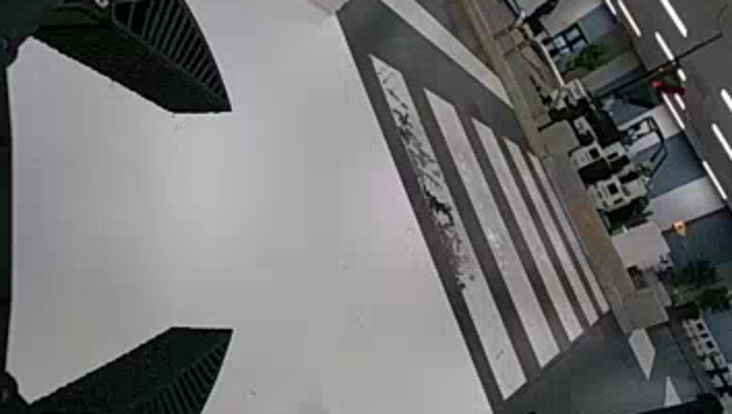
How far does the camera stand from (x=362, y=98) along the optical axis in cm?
75.7

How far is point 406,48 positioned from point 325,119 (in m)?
3.29

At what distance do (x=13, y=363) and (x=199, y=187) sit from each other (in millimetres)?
191

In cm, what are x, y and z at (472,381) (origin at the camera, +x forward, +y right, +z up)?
(61.8, 15.0, -24.6)

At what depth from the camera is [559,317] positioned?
3.67m

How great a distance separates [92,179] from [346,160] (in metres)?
0.34

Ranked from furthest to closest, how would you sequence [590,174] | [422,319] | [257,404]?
1. [590,174]
2. [422,319]
3. [257,404]

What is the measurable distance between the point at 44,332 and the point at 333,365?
239 mm

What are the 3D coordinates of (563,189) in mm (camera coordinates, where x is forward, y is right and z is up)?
(6653, 2990, 266)

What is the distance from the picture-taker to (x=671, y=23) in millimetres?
7714

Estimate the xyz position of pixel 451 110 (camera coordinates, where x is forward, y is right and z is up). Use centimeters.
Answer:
(392.8, 75.6, 84.3)

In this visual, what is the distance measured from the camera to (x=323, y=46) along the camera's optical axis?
0.73 metres

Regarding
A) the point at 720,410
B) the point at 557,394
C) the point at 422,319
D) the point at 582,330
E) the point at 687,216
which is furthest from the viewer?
the point at 687,216

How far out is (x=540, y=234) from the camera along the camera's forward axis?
4.42 metres

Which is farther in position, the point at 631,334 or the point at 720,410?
the point at 631,334

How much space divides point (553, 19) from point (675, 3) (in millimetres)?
8159

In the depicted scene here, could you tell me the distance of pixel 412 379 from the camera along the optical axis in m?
0.52

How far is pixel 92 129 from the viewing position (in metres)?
0.35

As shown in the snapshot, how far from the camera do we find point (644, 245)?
7.63 meters

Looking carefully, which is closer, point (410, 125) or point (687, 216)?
point (410, 125)

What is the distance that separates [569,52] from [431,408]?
15874 millimetres

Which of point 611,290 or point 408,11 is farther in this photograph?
point 611,290

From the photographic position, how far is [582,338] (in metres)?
3.96
